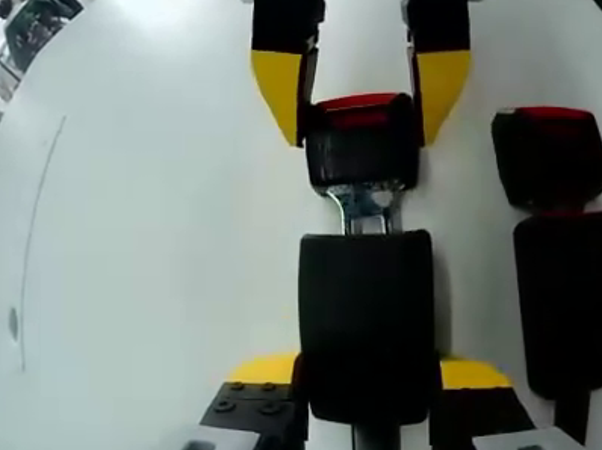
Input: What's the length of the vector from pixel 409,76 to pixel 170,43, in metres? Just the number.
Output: 0.218
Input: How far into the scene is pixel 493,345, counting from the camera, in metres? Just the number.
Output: 0.110
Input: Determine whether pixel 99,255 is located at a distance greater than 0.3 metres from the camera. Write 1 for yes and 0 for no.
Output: 0
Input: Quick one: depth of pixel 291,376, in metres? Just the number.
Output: 0.089
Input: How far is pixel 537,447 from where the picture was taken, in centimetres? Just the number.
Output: 4.1
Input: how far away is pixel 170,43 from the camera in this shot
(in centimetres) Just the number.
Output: 24.1
